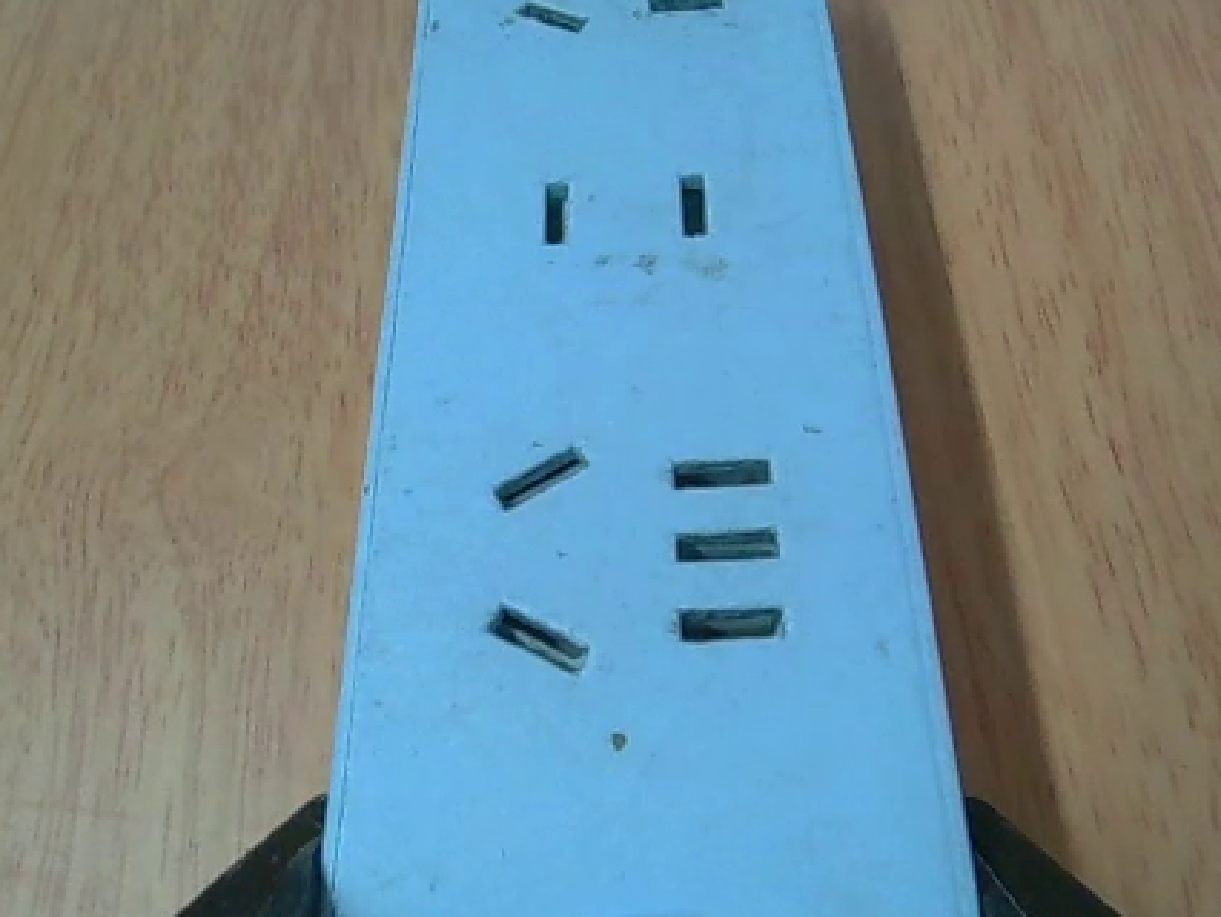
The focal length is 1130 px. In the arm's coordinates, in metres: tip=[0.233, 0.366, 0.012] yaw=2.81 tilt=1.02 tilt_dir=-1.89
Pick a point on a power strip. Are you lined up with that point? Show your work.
Power strip: at (649, 442)
Spot straight below the gripper: (646, 861)
Gap right in the picture: about 0.001 m
Gap up in the picture: about 0.026 m
Picture right, in the arm's axes = (cos(yaw), sin(yaw)) = (cos(2.81), sin(2.81)) = (-0.946, 0.326)
Picture up, in the arm's axes = (-sin(yaw), cos(yaw)) = (-0.326, -0.946)
Move = gap right * picture right + gap up * picture up = 0.001 * (-0.946, 0.326) + 0.026 * (-0.326, -0.946) = (-0.009, -0.024) m
Target = tip + move = (0.233, 0.366) + (-0.009, -0.024) = (0.224, 0.342) m
Distance to move = sqrt((-0.009)^2 + (-0.024)^2) = 0.026 m
Lined up (within 0.02 m)? 0.026 >= 0.02, so no
